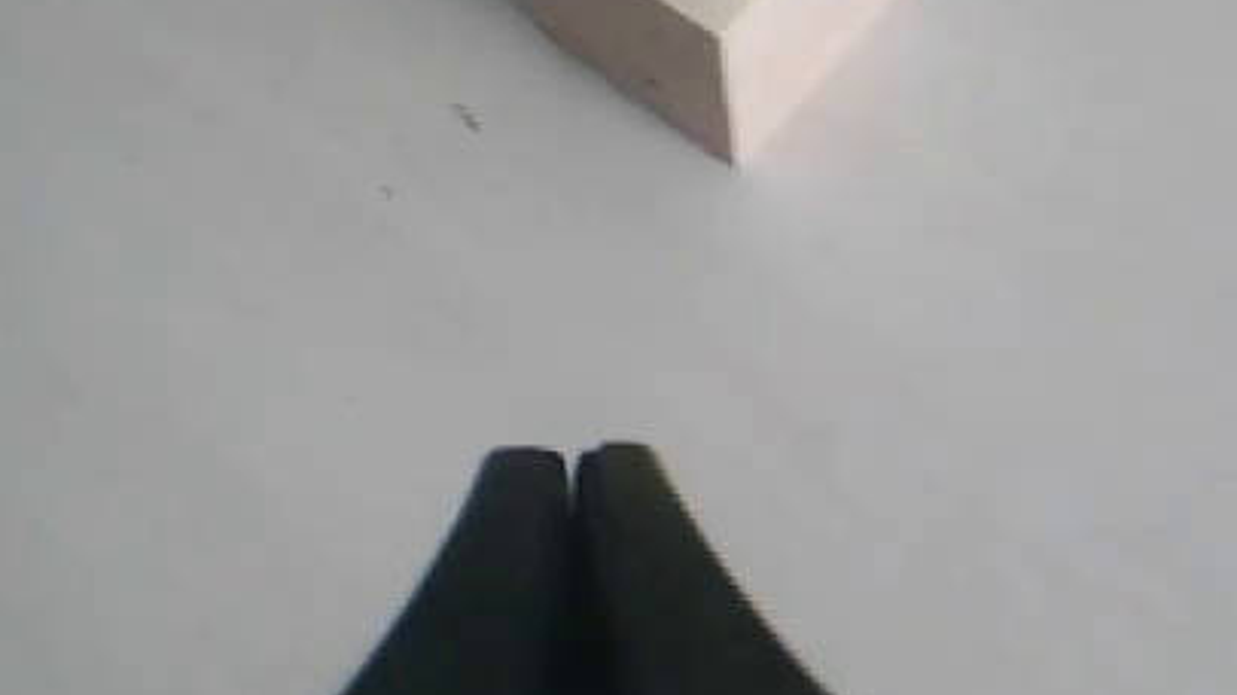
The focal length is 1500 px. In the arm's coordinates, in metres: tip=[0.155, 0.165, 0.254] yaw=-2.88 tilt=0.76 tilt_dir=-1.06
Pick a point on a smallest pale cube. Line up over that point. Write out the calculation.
Smallest pale cube: pixel (723, 50)
Going straight down, the gripper lands at: (785, 687)
Gap right in the image ~ -0.005 m
Gap up in the image ~ 0.144 m
Image right, in the arm's axes = (cos(yaw), sin(yaw)) = (cos(-2.88), sin(-2.88)) = (-0.966, -0.259)
Image up, in the arm's axes = (-sin(yaw), cos(yaw)) = (0.259, -0.966)
Move = gap right * image right + gap up * image up = -0.005 * (-0.966, -0.259) + 0.144 * (0.259, -0.966) = (0.042, -0.138) m
Target = tip + move = (0.155, 0.165) + (0.042, -0.138) = (0.197, 0.027) m
Distance to move = sqrt(0.042**2 + (-0.138)**2) = 0.144 m
Lined up before the move (within 0.02 m)? 0.144 >= 0.02, so no
